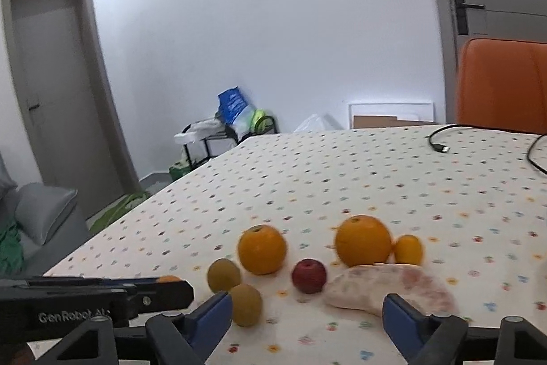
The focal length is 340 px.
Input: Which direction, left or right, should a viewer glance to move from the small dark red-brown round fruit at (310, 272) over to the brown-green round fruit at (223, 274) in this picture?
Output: Left
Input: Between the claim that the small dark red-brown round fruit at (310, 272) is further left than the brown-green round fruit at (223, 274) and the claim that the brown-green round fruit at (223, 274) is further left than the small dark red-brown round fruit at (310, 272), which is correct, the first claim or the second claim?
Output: The second claim
